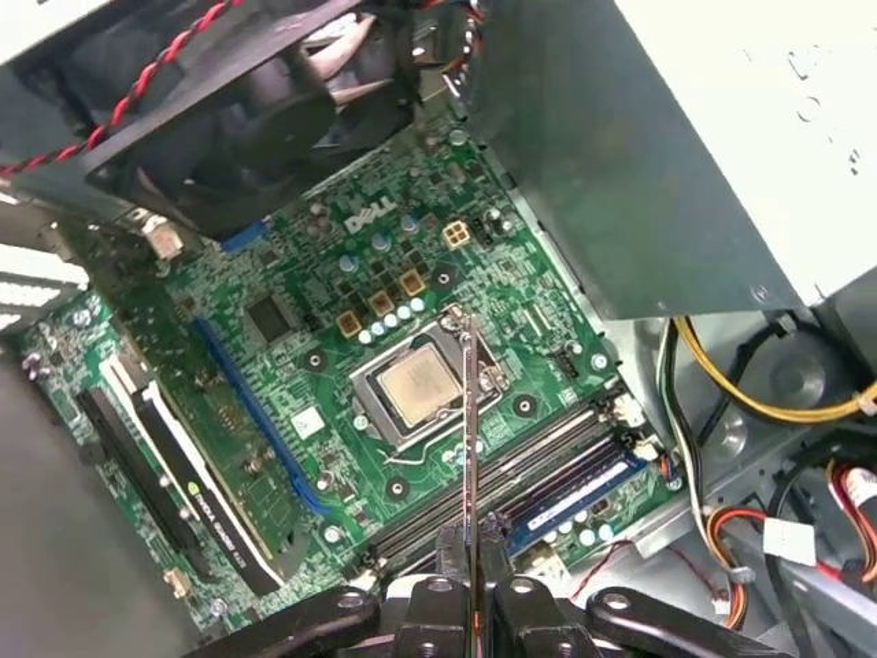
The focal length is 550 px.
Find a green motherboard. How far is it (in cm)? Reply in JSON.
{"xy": [296, 343], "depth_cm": 26.8}
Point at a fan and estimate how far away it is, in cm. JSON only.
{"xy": [288, 96], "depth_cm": 15.5}
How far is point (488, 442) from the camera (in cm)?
27.1
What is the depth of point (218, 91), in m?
0.125
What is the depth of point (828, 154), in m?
0.131
